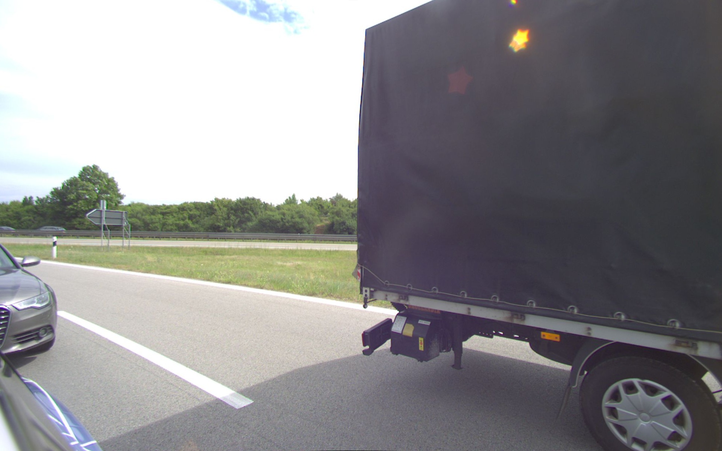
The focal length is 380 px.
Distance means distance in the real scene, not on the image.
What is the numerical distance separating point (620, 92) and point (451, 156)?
1.07 metres

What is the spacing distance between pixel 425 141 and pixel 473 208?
66cm

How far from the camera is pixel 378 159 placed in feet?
10.9

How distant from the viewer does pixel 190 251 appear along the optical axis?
90.7ft

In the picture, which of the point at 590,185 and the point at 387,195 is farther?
the point at 387,195

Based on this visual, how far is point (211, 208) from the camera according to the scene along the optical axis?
6569 cm

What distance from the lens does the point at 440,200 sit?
9.39 feet

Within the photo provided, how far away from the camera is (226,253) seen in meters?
27.2

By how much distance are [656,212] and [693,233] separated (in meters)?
0.18

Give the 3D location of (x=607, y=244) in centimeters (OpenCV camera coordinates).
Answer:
(144, 11, 214)

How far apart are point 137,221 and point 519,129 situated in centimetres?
6887

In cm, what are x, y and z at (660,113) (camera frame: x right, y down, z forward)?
(164, -58, 202)

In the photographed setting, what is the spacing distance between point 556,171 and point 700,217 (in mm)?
723

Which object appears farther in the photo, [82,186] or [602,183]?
[82,186]

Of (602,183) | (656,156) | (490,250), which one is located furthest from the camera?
(490,250)

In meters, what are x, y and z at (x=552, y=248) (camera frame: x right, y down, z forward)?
(1.23, 0.14, 2.34)

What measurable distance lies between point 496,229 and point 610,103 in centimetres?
97

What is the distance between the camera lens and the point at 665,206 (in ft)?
6.59

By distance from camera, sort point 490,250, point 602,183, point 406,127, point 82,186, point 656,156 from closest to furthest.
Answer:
point 656,156, point 602,183, point 490,250, point 406,127, point 82,186

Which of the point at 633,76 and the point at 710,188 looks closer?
the point at 710,188

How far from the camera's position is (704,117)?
1.88 meters

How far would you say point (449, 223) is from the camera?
2.82 meters

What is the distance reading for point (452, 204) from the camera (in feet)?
8.97
